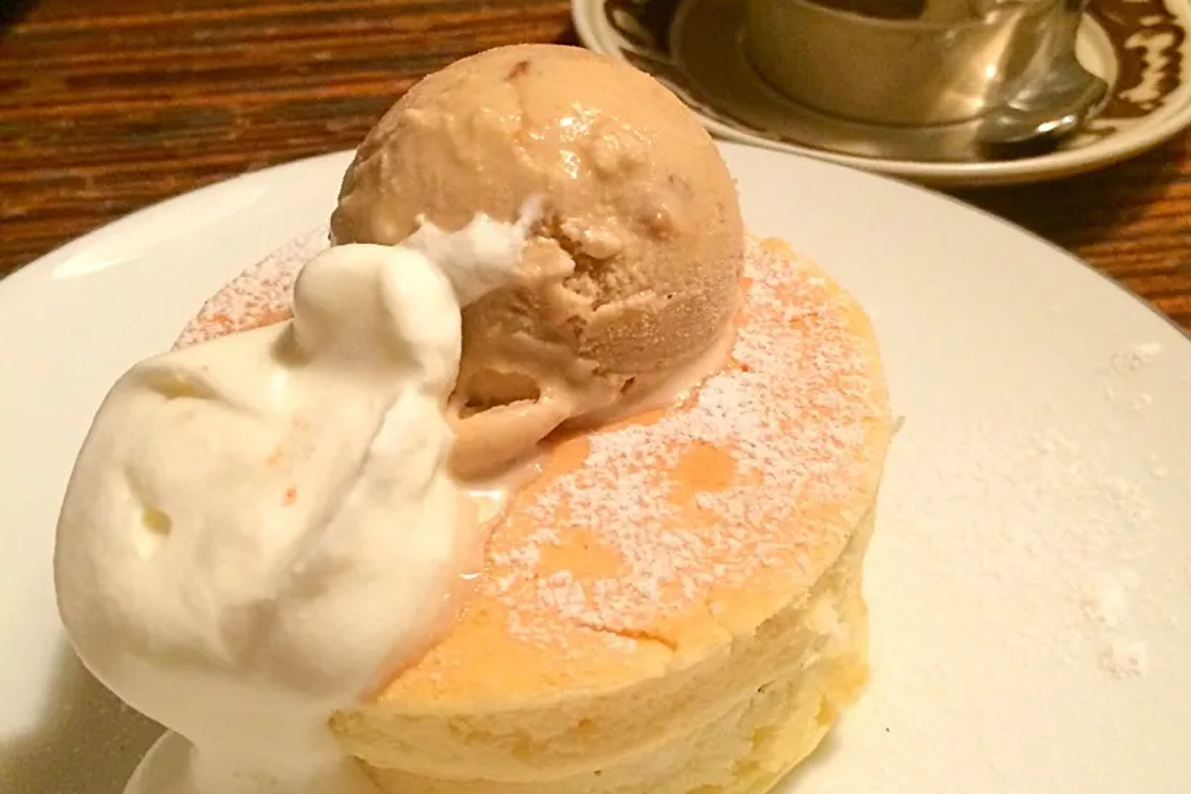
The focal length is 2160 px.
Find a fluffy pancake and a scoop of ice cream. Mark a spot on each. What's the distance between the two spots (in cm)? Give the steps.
Fluffy pancake: at (646, 597), depth ~ 29.4 cm
Scoop of ice cream: at (580, 217), depth ~ 30.4 cm
Difference across the image ~ 5.3 cm
Depth difference = 30.4 - 29.4 = 1.0 cm
Total distance = sqrt(difference across the image**2 + depth difference**2) = sqrt(5.3**2 + 1.0**2) = 5.4 cm
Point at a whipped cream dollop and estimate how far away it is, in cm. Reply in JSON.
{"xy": [276, 619], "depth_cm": 27.7}
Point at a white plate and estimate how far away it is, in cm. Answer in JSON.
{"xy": [704, 48], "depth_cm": 47.0}
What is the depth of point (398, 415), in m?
0.281
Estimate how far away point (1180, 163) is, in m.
0.443
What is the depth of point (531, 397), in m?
0.307
